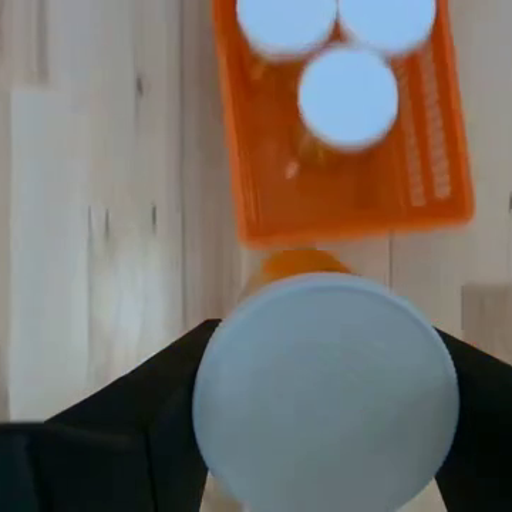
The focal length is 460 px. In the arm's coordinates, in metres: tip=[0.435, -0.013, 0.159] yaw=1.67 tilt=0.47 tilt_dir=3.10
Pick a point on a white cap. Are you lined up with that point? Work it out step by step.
White cap: pixel (326, 396)
Spot straight below the gripper: (317, 341)
Gap right in the picture: about -0.004 m
Gap up in the picture: about -0.007 m
Picture right, in the arm's axes = (cos(yaw), sin(yaw)) = (cos(1.67), sin(1.67)) = (-0.099, 0.995)
Picture up, in the arm's axes = (-sin(yaw), cos(yaw)) = (-0.995, -0.099)
Move = gap right * picture right + gap up * picture up = -0.004 * (-0.099, 0.995) + (-0.007) * (-0.995, -0.099) = (0.007, -0.003) m
Goal = tip + move = (0.435, -0.013) + (0.007, -0.003) = (0.442, -0.016) m
Distance to move = sqrt(0.007^2 + (-0.003)^2) = 0.008 m
Lined up (within 0.02 m)? 0.008 < 0.02, so yes
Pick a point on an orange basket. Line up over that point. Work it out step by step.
Orange basket: pixel (317, 194)
Spot straight below the gripper: (317, 341)
Gap right in the picture: about 0.026 m
Gap up in the picture: about 0.078 m
Picture right, in the arm's axes = (cos(yaw), sin(yaw)) = (cos(1.67), sin(1.67)) = (-0.099, 0.995)
Picture up, in the arm's axes = (-sin(yaw), cos(yaw)) = (-0.995, -0.099)
Move = gap right * picture right + gap up * picture up = 0.026 * (-0.099, 0.995) + 0.078 * (-0.995, -0.099) = (-0.080, 0.018) m
Goal = tip + move = (0.435, -0.013) + (-0.080, 0.018) = (0.355, 0.005) m
Distance to move = sqrt((-0.080)^2 + 0.018^2) = 0.082 m
Already lined up (within 0.02 m)? 0.082 >= 0.02, so no
